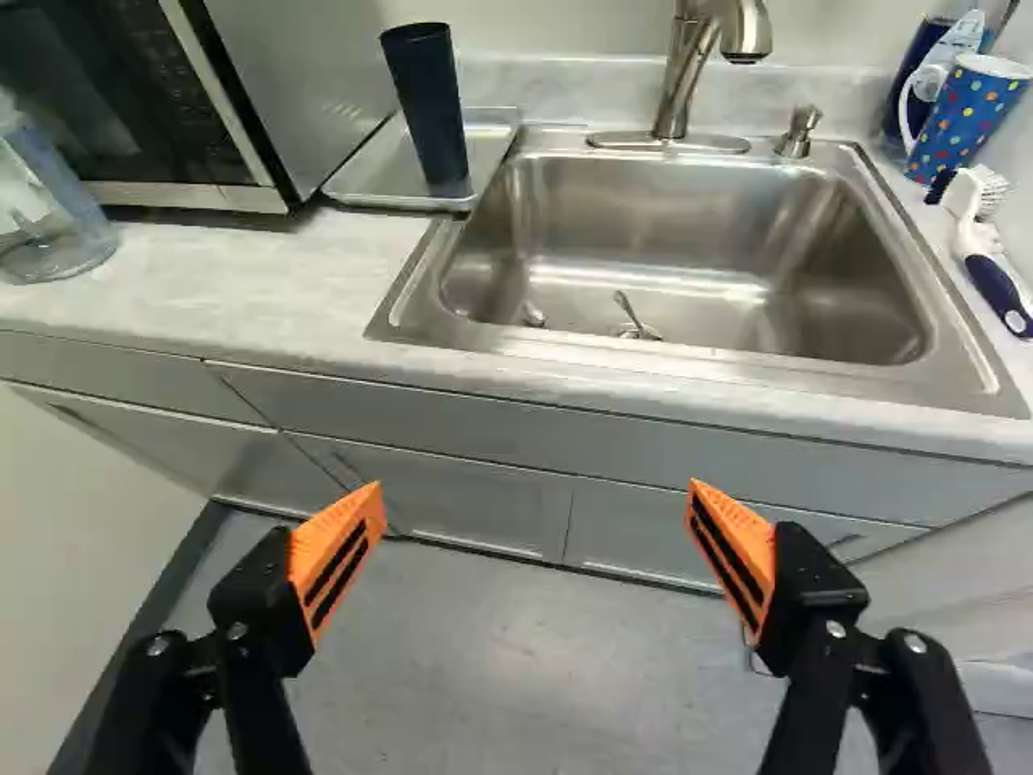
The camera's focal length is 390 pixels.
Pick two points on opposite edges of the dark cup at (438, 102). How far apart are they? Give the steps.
Actual size ≈ 7.5 cm
Endpoints: (404, 108), (459, 99)
Size in the image = √((459 − 404)² + (108 − 99)²) = 56 px
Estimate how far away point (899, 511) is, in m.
0.450
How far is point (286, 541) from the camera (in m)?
0.130
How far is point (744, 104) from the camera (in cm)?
62.8
